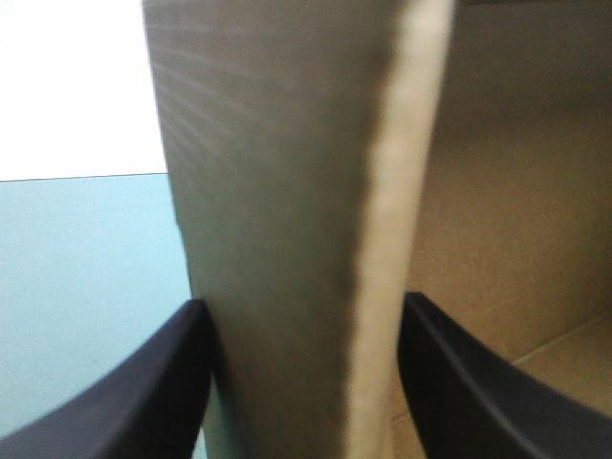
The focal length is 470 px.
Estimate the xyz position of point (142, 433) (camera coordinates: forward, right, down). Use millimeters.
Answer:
(70, -23, 33)

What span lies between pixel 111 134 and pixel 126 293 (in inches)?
10.58

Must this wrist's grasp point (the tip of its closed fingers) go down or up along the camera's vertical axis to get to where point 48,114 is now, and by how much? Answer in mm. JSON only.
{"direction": "up", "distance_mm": 144}

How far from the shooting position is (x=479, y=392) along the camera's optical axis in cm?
7.4

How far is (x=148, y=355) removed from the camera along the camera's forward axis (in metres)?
0.088

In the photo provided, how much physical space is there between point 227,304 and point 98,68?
1.865ft

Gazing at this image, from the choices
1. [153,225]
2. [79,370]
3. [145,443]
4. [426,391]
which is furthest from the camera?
[153,225]

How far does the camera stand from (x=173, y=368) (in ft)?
0.283

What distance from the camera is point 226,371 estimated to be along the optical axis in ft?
0.358

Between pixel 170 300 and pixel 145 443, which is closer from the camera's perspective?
pixel 145 443

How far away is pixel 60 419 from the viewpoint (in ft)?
0.226

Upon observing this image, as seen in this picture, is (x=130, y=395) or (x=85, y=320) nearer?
(x=130, y=395)

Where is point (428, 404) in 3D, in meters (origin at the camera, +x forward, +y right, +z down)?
(0.097, 0.026, 0.040)

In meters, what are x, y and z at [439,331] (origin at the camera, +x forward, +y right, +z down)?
(0.095, 0.027, 0.025)

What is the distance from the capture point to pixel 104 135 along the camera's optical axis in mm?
628

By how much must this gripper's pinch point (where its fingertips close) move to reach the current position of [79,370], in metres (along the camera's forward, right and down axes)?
(0.253, -0.175, 0.097)

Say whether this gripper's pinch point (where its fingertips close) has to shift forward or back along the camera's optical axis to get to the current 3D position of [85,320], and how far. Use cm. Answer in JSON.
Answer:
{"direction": "forward", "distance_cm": 28.9}

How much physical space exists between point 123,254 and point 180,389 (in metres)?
0.430

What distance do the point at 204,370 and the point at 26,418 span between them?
304 mm

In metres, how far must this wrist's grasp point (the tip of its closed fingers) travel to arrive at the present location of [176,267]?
0.409

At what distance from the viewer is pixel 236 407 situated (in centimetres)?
10.6

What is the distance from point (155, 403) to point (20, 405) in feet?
1.077

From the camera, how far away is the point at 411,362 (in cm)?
10.7

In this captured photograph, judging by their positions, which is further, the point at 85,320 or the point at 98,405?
the point at 85,320

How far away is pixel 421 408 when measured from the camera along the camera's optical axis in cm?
10.2

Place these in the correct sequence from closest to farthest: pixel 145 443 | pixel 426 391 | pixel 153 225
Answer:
pixel 145 443, pixel 426 391, pixel 153 225
